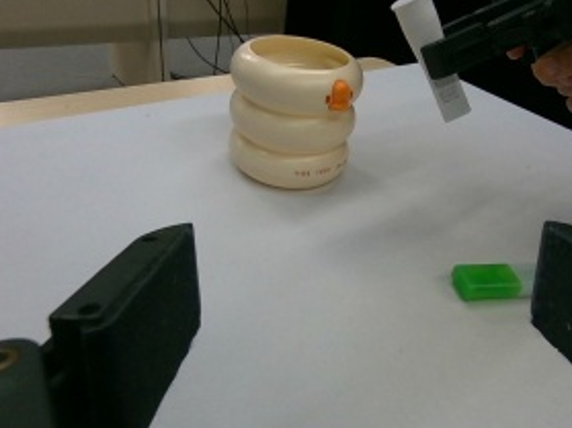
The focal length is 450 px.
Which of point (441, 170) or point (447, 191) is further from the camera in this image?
point (441, 170)

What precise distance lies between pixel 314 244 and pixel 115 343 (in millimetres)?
255

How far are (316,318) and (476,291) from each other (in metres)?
0.106

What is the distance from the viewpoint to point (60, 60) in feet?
7.473

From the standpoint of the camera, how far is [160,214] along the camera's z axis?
32.7cm

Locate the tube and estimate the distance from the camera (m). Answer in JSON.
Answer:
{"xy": [419, 19], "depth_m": 0.276}

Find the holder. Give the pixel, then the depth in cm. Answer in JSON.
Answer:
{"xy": [294, 113], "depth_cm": 32.2}

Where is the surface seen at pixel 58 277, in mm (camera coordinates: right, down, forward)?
(-131, 37, 271)

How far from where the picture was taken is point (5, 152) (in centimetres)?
37.0

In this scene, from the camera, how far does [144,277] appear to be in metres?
0.075

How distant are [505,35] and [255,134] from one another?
7.22 inches

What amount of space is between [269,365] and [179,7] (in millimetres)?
1697

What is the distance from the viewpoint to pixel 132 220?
1.044 ft

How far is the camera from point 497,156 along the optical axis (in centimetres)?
45.7

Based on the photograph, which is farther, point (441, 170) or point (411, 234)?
point (441, 170)

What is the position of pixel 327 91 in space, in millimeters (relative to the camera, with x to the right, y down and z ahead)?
(29, -87, 312)

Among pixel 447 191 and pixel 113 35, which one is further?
pixel 113 35

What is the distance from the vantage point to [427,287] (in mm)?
290

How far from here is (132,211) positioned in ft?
1.071
